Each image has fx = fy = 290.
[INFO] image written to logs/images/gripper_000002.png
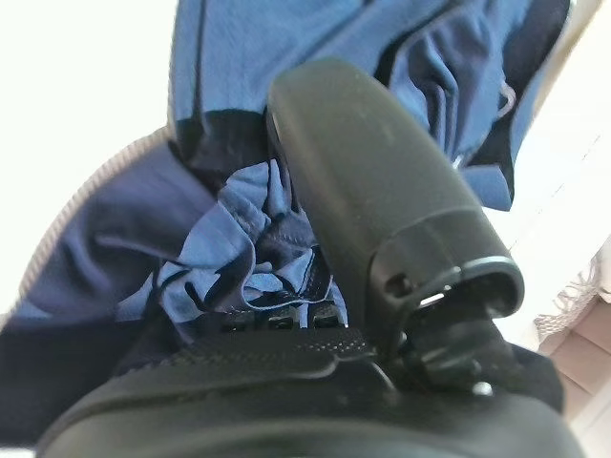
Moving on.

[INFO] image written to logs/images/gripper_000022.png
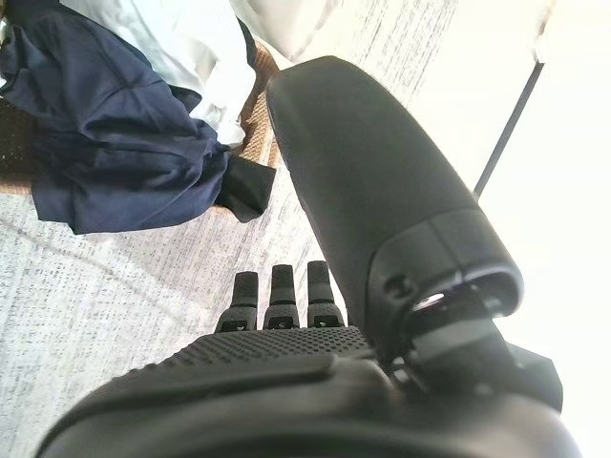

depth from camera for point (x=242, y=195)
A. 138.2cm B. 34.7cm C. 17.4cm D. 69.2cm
D
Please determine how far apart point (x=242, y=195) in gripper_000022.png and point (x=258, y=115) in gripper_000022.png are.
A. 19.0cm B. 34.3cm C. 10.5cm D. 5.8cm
A
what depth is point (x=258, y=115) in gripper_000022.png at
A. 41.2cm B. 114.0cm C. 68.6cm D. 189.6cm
C
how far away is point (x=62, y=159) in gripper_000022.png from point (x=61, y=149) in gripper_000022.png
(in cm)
1.6cm
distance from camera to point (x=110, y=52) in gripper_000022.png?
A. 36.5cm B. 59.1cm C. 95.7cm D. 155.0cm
A
